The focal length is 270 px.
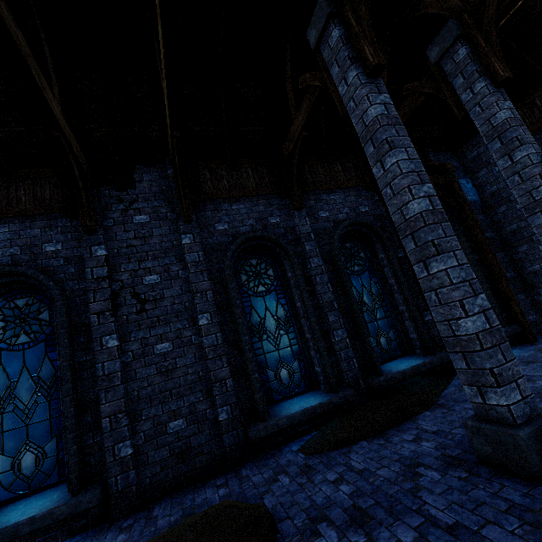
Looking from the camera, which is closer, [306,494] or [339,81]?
[306,494]

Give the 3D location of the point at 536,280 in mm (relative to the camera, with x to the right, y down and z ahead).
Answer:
(8764, 321, 8945)

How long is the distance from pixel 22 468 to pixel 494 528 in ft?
22.6

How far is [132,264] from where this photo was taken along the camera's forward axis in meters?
5.95

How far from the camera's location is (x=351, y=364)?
21.5 ft

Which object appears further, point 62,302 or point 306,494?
point 62,302

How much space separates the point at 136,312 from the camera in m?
5.67

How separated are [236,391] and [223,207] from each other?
14.5 feet

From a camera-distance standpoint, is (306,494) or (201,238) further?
(201,238)

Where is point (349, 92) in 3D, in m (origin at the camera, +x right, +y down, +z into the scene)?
(1.27, -2.90, 4.41)

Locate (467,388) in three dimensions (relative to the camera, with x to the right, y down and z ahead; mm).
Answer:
(2461, 1473, 3402)

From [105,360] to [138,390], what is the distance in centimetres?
86

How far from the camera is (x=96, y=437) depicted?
15.9 ft

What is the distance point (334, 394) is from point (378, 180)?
14.9 ft

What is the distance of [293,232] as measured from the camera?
24.2 feet

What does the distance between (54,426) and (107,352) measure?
62.6 inches

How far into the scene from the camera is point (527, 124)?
8438 millimetres

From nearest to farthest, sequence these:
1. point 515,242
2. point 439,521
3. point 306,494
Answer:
point 439,521
point 306,494
point 515,242

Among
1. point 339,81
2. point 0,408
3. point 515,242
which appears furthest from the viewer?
point 515,242

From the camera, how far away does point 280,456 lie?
515 cm

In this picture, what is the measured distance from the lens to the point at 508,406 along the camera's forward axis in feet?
9.91

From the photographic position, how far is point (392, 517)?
2881 millimetres

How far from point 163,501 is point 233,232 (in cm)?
550
